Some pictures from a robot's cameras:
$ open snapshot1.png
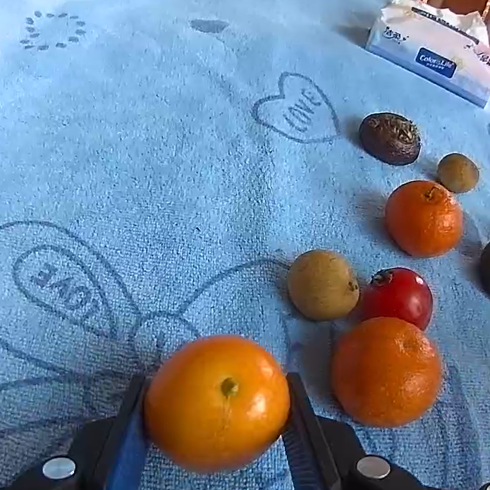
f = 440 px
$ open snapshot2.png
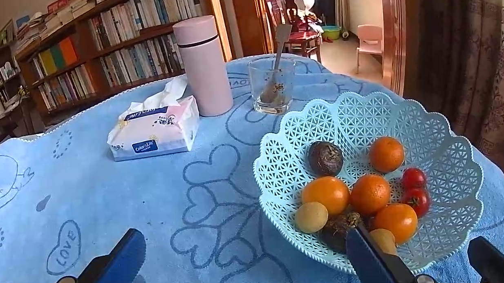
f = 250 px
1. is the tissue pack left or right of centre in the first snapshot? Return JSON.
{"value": "right"}
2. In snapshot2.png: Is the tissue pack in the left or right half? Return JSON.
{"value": "left"}
